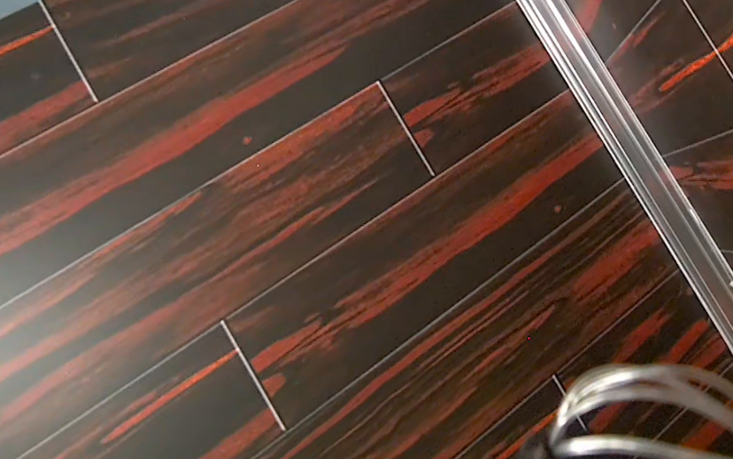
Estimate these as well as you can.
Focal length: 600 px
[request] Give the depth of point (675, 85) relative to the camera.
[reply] about 461 millimetres
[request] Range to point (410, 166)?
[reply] about 645 millimetres
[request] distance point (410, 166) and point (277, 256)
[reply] about 152 millimetres
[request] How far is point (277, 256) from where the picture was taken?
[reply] about 652 millimetres
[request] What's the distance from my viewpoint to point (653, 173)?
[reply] about 586 millimetres
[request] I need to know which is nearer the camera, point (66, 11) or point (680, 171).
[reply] point (680, 171)
